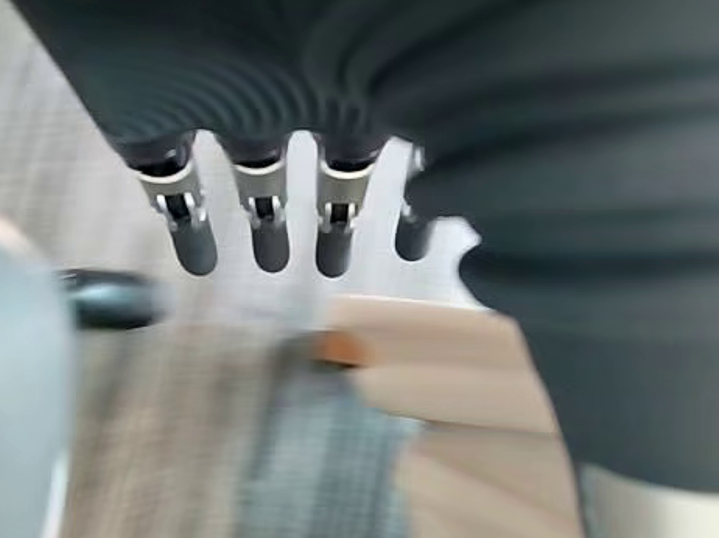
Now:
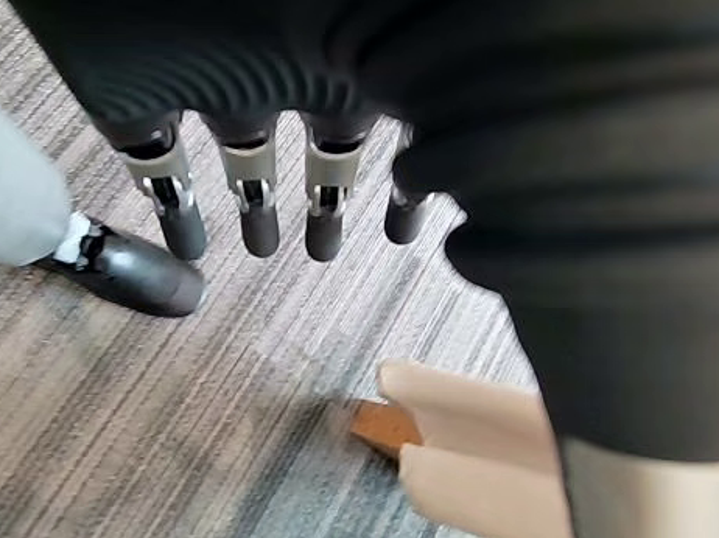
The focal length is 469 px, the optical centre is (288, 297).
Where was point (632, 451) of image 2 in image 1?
on the gripper
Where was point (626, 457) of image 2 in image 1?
on the gripper
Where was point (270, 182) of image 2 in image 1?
moved
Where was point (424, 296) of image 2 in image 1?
hidden
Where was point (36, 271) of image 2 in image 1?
hidden
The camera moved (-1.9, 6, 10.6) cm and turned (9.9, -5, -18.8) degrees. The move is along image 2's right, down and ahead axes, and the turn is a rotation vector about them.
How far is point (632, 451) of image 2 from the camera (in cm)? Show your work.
Same point in image 1: it moves with the camera, so can't triangulate
Depth by eye ≈ 7.0 cm
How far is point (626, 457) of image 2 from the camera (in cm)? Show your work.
Same point in image 1: it moves with the camera, so can't triangulate
Depth by eye ≈ 7.1 cm
